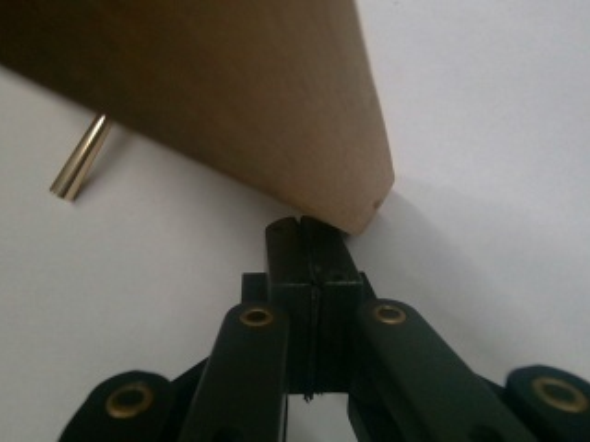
**Question:** Looking from the camera, how much further away is the spot at column 554, row 249 than the spot at column 270, row 319? Use centimeters. A rough figure will do.
**Answer:** 6

**Question:** How far does the pin lie from the point of view of this shot? Use centimeters. A rough figure will do. Not visible? Then just say "NOT_FOUND".
**Answer:** 14

